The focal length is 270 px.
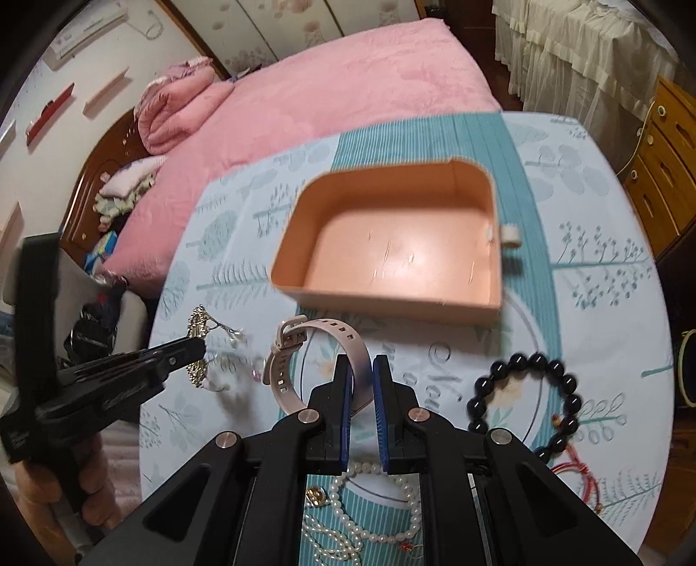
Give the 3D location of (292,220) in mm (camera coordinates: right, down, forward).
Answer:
(-63, -73, 236)

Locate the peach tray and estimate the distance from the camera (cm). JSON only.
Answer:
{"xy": [496, 279], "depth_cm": 15.5}

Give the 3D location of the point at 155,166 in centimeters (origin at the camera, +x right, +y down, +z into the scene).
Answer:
(-123.7, -80.4, 111.1)

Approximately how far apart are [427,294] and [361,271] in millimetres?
64

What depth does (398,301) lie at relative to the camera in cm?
17.5

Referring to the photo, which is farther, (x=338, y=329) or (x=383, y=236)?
(x=383, y=236)

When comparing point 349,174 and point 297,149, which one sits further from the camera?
point 297,149

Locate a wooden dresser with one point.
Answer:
(670,144)

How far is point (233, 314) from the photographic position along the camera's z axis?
279 mm

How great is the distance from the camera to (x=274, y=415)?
21.8cm

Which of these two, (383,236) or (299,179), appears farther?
(299,179)

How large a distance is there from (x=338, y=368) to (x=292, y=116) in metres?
0.870

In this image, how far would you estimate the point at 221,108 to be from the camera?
3.853 feet

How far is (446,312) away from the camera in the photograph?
17.5 cm

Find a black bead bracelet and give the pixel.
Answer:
(561,375)

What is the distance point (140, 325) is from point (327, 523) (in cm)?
100.6

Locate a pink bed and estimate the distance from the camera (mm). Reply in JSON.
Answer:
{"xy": [326, 79], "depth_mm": 765}

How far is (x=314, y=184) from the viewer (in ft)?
0.808

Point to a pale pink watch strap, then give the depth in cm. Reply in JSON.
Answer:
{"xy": [297, 342], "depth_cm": 14.9}

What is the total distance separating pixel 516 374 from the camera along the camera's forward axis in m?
0.167

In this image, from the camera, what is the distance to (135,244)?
0.819 metres

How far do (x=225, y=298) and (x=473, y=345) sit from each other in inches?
10.66

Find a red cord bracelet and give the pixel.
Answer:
(576, 466)
